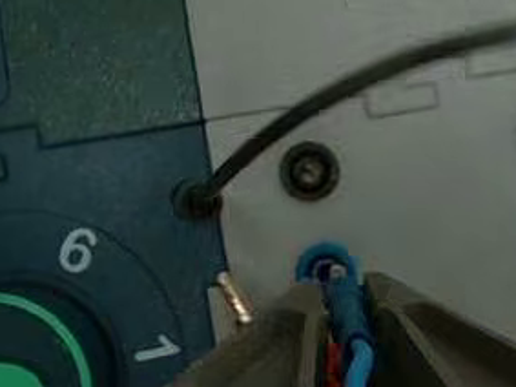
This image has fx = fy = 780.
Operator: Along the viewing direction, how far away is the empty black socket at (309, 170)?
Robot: 18 centimeters or so.
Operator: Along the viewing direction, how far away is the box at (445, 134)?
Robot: 18 centimeters or so.
